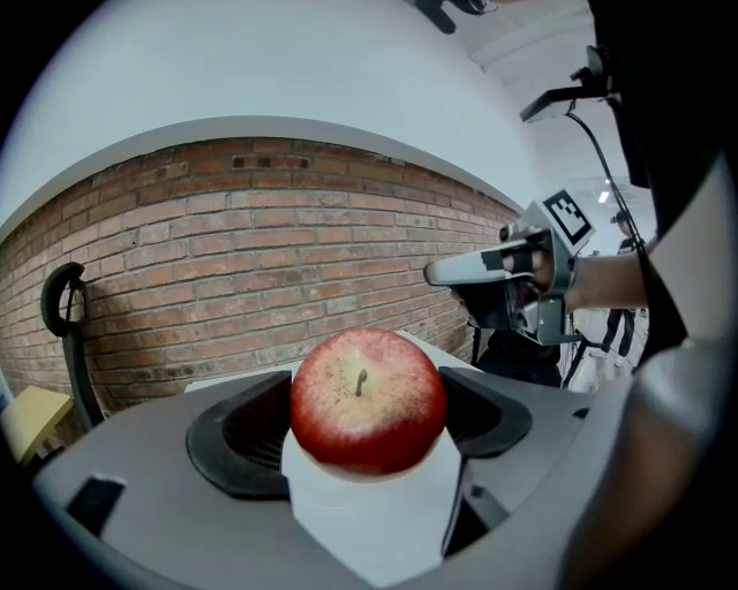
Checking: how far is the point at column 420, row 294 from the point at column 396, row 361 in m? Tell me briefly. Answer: Around 0.698 m.
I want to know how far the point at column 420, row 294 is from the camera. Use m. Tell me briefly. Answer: 0.733 m from the camera.
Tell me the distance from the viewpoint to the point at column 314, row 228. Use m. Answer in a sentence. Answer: Its depth is about 0.486 m.
